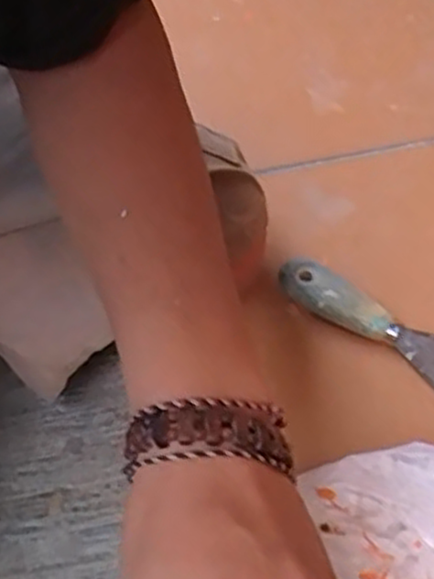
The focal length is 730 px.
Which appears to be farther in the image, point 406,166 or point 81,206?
point 406,166

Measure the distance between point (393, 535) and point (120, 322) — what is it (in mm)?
192

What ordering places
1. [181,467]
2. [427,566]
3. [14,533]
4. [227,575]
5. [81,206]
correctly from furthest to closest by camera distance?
[14,533], [427,566], [81,206], [181,467], [227,575]

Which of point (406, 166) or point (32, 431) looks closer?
point (32, 431)

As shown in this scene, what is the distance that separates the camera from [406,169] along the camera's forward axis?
23.00 inches

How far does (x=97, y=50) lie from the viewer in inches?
12.13

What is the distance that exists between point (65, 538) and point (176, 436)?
0.244m

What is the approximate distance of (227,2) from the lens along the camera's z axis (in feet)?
2.440

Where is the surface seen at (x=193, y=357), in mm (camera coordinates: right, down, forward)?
(-8, 24, 266)

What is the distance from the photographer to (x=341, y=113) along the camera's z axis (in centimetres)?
62.6

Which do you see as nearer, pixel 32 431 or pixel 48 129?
pixel 48 129

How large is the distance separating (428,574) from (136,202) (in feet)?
0.760

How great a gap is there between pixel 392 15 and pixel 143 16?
0.428m

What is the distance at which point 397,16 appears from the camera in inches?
26.68

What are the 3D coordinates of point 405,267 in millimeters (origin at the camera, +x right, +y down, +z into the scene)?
(136, -16, 530)

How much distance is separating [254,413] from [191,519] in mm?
47

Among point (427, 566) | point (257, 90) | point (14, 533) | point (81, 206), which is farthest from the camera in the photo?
point (257, 90)

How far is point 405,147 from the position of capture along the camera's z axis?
0.597 meters

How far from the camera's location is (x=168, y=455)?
0.828 ft

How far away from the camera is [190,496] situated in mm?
240

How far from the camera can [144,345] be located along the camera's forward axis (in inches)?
10.72

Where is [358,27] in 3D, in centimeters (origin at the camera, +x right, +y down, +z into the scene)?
(13.6, -25.0, 67.4)

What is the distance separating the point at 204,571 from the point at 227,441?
0.153 feet
